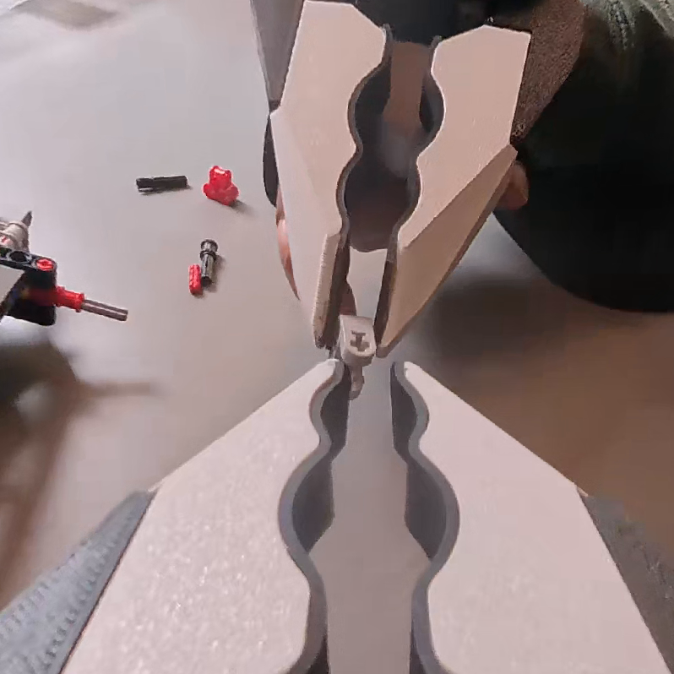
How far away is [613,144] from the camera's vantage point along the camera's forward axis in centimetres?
31.8

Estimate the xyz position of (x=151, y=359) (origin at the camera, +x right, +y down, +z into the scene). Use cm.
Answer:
(-6.8, 1.1, 26.0)

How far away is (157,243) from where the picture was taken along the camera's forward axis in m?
0.316

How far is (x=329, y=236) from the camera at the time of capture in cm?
16.6

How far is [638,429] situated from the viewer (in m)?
0.255

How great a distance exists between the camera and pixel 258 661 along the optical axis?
6.8 cm

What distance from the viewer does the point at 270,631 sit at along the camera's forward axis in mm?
72

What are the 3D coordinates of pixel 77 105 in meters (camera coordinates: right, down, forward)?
(-0.140, -0.122, 0.405)

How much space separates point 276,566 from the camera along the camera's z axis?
81 millimetres

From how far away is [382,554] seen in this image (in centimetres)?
20.4

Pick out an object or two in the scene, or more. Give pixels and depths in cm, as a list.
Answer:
- grey counter (106, 113): 40.1 cm
